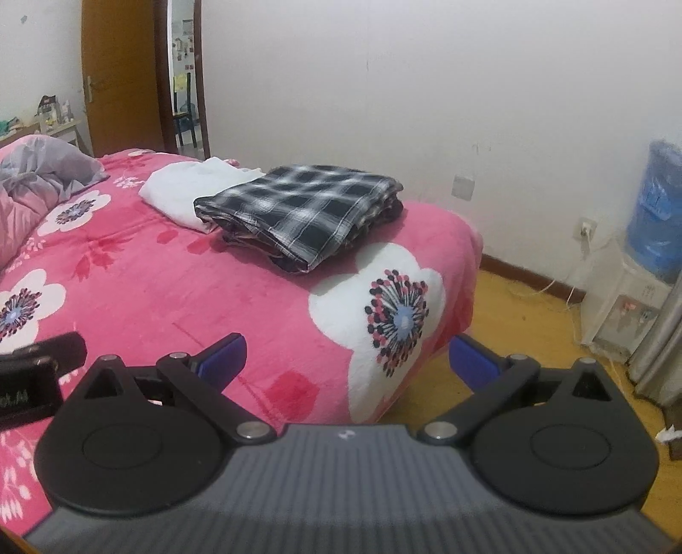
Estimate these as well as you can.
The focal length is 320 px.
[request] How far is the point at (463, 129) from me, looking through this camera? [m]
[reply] 1.057 m
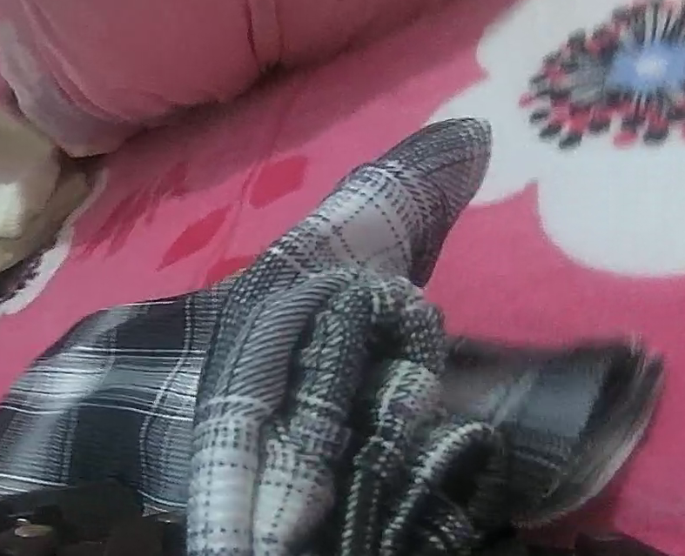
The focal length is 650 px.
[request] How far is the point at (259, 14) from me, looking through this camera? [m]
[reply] 0.428 m
